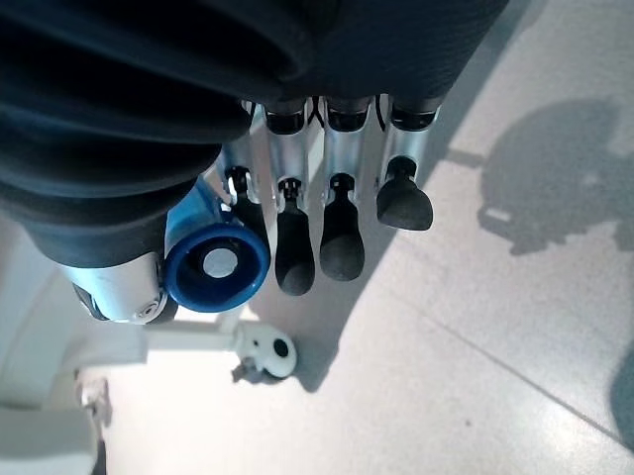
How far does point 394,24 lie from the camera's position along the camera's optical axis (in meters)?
0.069

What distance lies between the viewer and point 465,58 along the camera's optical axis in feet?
0.279

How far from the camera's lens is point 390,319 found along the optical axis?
584 mm

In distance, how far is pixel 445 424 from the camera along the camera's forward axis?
48.4 cm

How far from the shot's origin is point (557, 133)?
1.509ft

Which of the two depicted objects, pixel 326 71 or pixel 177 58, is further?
pixel 326 71

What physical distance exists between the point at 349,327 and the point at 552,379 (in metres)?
0.330

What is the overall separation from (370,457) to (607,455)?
1.091 ft

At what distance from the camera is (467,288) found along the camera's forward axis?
0.501 meters

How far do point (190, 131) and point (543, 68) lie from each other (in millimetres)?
642

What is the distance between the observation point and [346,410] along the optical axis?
61.2 cm

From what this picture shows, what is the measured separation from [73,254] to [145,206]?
2.8 centimetres

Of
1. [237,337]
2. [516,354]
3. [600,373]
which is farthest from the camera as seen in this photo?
[237,337]

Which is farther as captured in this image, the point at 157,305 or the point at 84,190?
the point at 157,305

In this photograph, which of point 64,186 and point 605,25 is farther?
point 605,25

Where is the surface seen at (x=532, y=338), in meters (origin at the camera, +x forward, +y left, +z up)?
(0.430, -0.315, -0.118)

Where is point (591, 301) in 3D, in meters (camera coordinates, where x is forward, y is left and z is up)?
(0.395, -0.366, -0.061)

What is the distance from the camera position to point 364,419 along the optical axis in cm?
58.1

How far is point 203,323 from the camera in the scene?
24.18 inches

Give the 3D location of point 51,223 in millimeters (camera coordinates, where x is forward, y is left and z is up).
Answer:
(67, 54, 6)

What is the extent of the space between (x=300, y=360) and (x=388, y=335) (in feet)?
0.785

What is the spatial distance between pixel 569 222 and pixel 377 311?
321 mm

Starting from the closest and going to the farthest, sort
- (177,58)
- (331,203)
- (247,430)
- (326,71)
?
(177,58)
(326,71)
(331,203)
(247,430)
